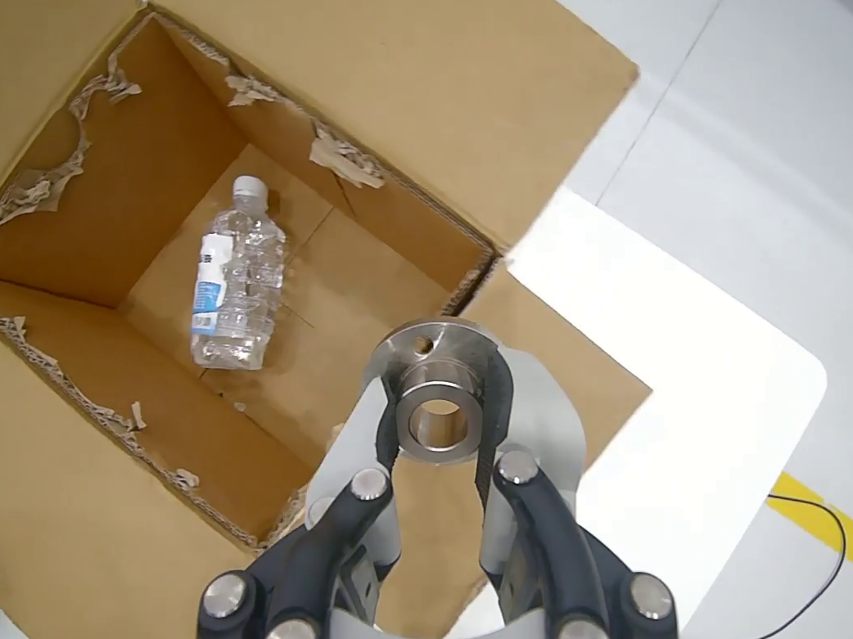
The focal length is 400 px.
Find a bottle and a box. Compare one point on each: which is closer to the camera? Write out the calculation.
Bottle: at (243, 246), depth ≈ 35.6 cm
Box: at (411, 100), depth ≈ 23.0 cm
Compare the depths: 23.0 < 35.6
Closer: box
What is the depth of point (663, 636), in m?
0.063
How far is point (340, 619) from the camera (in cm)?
6.3
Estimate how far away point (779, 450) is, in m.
0.400
